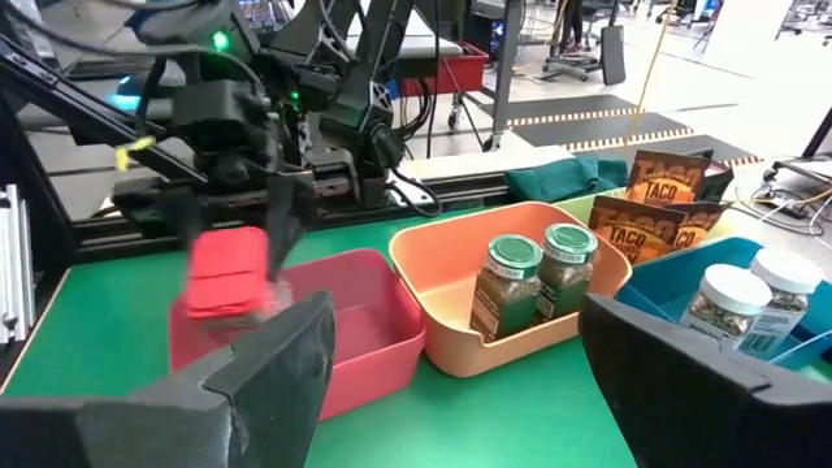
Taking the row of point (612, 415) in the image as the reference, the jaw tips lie above it.
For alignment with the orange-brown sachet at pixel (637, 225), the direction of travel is right.
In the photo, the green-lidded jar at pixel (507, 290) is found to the right of the gripper.
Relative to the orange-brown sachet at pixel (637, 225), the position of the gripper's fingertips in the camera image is lower.
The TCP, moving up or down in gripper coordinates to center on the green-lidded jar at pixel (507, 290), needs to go 10.5 centimeters down.
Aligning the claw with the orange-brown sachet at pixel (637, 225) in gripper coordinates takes 19.9 centimeters right and 7.7 centimeters down.
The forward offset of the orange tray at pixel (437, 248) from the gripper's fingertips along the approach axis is 31.2 centimeters.
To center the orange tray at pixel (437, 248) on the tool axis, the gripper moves 0.6 centimeters right and 11.0 centimeters down.
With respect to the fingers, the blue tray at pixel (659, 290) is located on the right.
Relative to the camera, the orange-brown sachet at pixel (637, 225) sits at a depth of 40.8 centimeters.
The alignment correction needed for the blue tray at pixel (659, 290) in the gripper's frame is 23.8 centimeters right and 15.0 centimeters down.
